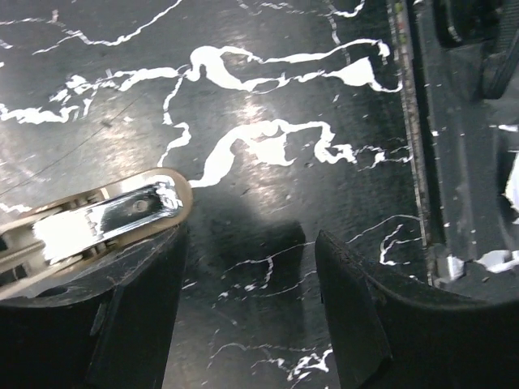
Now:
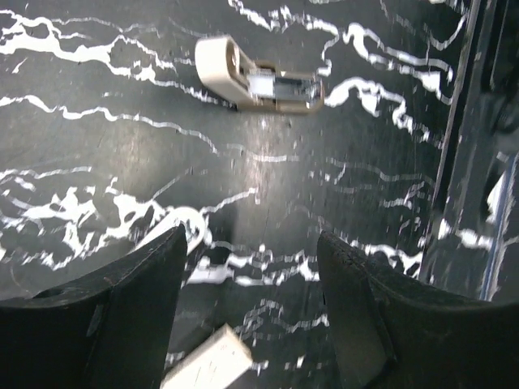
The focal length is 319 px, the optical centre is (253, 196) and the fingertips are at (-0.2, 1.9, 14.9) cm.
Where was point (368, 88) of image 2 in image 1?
[261, 134]
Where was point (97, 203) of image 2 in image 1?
out of view
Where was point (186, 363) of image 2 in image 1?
out of view
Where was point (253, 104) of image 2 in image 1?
[67, 268]
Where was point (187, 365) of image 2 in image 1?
out of view
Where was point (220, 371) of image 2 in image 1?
out of view
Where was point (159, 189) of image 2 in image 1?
out of view
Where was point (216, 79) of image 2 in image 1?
out of view
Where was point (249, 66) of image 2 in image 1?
[29, 222]
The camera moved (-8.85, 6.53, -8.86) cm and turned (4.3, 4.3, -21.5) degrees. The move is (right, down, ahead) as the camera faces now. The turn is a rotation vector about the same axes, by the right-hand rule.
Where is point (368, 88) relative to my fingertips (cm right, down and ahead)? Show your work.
Match in image 1: (261, 134)
Lens distortion: small
Corrected for the turn = (261, 134) rotated by (-4.3, -4.3, 21.5) degrees = (255, 161)
Parallax in x = 255 - 368 = -113 px
Pixels from centre = 255 - 253 = 2 px
Depth = (focal length * move right - pixels from centre * move ahead) / parallax = (319 * (-8.85) - 2 * (-8.86)) / (-113) = (-2823.15 - (-17.72)) / (-113) = -2805.43 / (-113) = 24.8 cm
Right of the camera = (x - centre x) * depth / focal length = (368 - 253) * 24.8 / 319 = 8.9 cm
Down from the camera = (y - centre y) * depth / focal length = (88 - 196) * 24.8 / 319 = -8.4 cm
From the fingertips = (right, down, depth) - fingertips = (8.9, -8.4, 24.8) - (-0.2, 1.9, 14.9) = (9.1, -10.3, 9.9) cm
Would closing now pinch that exact spot? no
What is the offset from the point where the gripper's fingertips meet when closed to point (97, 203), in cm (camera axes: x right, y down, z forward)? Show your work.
Match in image 1: out of view, so can't triangulate
Depth by eye: about 20.3 cm
Right of the camera = (x - centre x) * depth / focal length = (97 - 253) * 20.3 / 319 = -9.9 cm
Down from the camera = (y - centre y) * depth / focal length = (203 - 196) * 20.3 / 319 = 0.4 cm
From the fingertips = (right, down, depth) - fingertips = (-9.9, 0.4, 20.3) - (-0.2, 1.9, 14.9) = (-9.7, -1.5, 5.4) cm
Would closing now pinch that exact spot? no
